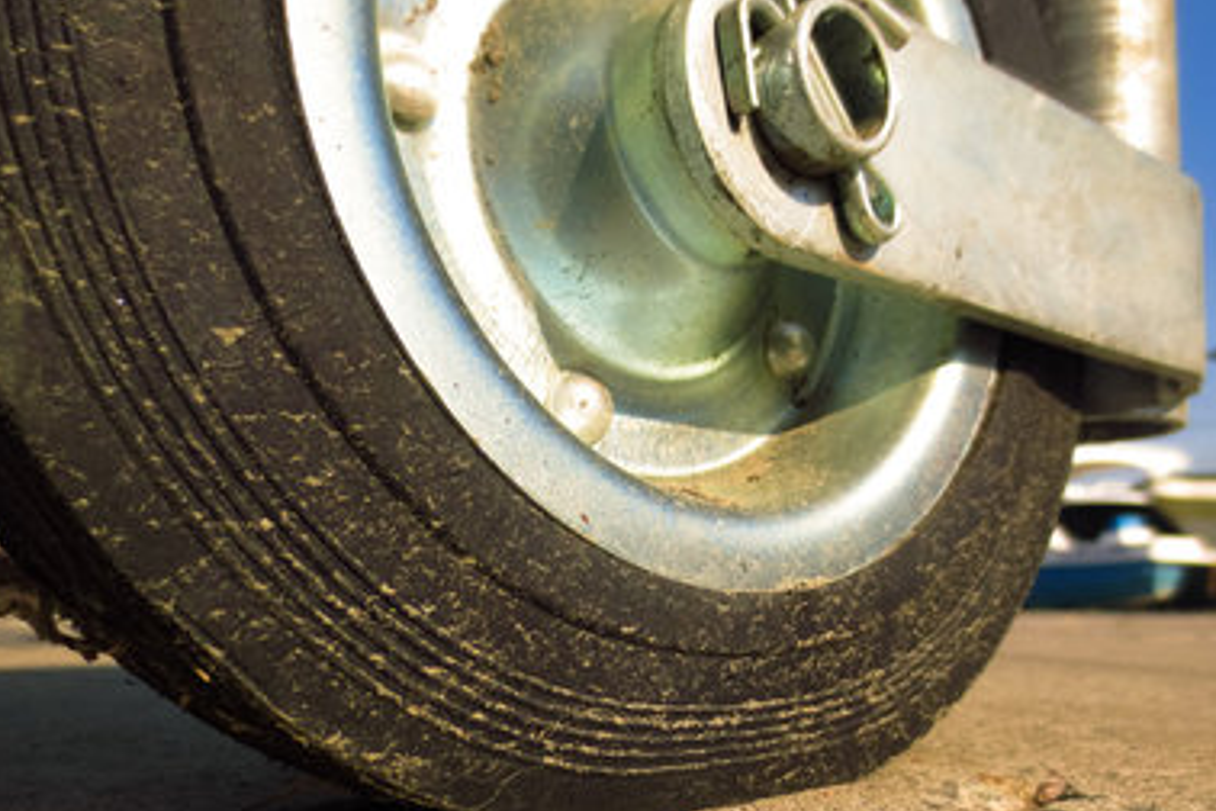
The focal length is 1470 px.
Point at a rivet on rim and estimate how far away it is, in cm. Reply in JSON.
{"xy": [406, 82], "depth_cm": 18.8}
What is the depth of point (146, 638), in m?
0.17
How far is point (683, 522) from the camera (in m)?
0.19
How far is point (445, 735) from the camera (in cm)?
18.0
